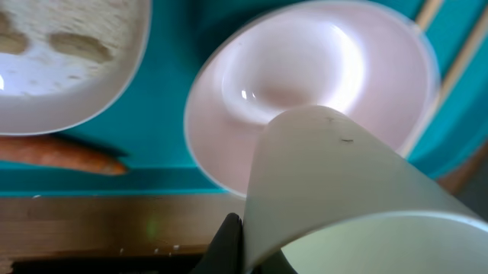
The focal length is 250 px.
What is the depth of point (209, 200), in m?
0.238
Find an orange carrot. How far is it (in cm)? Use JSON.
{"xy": [46, 151], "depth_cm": 15.9}
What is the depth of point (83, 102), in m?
0.143
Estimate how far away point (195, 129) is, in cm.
12.4
